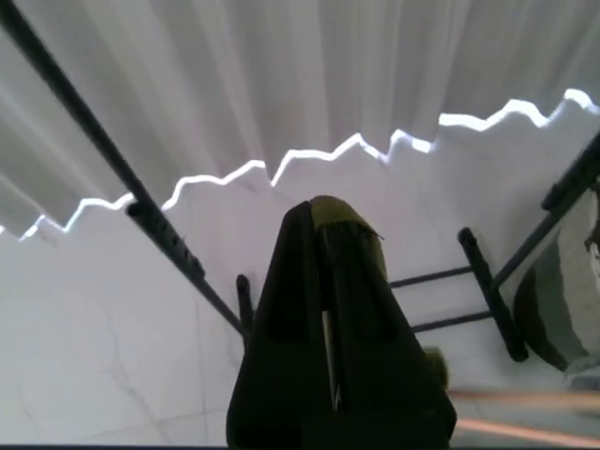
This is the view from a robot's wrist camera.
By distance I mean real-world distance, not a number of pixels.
The distance from the point at <515, 99> to the point at <163, 379> is 152 cm.
Relative to the camera, the point at <354, 25> sits at a depth of 110 cm.
Between the point at <163, 379> and the point at <515, 99>, the one that comes first in depth is the point at <163, 379>.
The point at <160, 290> is at a depth of 132 cm.
